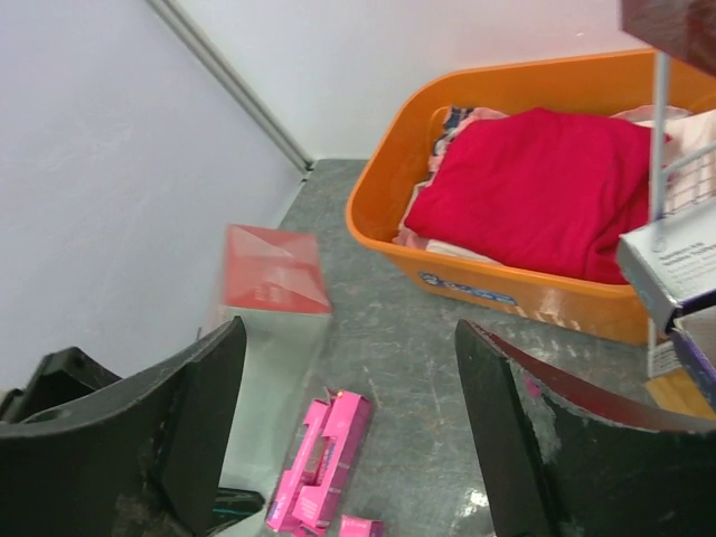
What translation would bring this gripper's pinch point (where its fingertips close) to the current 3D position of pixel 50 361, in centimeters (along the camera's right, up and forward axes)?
(-16.7, -3.1, 9.1)

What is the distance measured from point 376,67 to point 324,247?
31.1cm

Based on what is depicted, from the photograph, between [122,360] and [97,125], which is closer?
[97,125]

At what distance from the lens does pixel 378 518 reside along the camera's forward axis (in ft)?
1.655

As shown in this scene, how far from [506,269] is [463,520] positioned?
0.901 feet

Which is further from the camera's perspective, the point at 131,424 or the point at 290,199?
the point at 290,199

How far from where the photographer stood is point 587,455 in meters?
0.066

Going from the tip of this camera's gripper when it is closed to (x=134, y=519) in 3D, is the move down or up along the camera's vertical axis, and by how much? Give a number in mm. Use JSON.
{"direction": "down", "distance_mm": 22}

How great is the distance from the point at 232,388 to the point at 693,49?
15.0cm

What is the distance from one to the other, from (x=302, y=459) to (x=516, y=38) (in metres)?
0.568

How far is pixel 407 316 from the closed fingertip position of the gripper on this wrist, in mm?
484

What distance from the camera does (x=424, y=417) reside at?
1.761 ft

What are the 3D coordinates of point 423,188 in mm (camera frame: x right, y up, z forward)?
(90, 108, 583)

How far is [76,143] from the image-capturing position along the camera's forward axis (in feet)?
2.224

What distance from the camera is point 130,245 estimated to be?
2.513 feet

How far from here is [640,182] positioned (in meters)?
0.413

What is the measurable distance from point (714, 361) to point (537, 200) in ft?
1.060

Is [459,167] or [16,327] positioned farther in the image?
[16,327]

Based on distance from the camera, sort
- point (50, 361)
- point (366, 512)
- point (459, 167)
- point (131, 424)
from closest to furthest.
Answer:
point (131, 424)
point (50, 361)
point (366, 512)
point (459, 167)

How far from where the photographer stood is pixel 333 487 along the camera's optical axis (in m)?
0.529

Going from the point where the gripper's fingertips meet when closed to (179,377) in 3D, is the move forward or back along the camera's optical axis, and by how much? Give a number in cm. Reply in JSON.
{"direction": "back", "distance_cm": 5.3}

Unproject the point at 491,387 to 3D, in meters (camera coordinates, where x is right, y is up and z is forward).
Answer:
(0.035, -0.030, 0.111)

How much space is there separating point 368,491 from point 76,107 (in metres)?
0.700

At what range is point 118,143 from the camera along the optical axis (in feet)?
2.367

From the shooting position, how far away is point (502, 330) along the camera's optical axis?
0.542 m

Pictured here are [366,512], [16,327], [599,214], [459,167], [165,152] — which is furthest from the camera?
[165,152]

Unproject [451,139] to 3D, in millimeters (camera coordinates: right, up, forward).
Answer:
(136, 185, 621)
